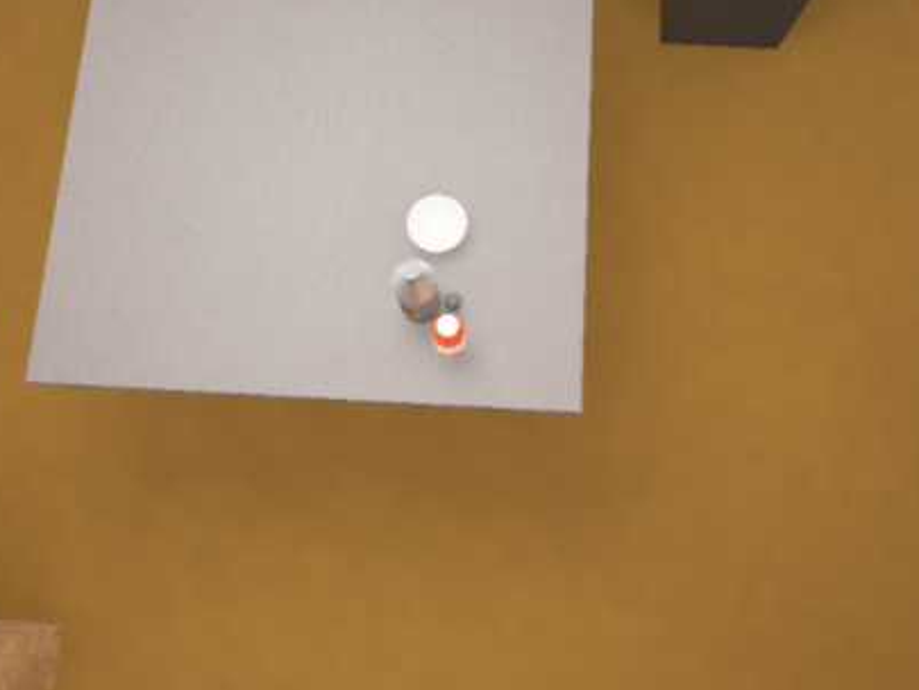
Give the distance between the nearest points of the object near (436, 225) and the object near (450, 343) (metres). 0.126
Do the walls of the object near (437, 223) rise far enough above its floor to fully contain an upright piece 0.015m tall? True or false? true
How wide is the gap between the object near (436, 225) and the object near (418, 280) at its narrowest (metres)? 0.053
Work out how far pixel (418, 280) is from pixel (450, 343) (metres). 0.116
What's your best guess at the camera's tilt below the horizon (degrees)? 77
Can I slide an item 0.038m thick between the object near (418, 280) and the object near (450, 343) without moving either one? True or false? false
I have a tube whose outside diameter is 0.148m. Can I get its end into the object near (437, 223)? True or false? false
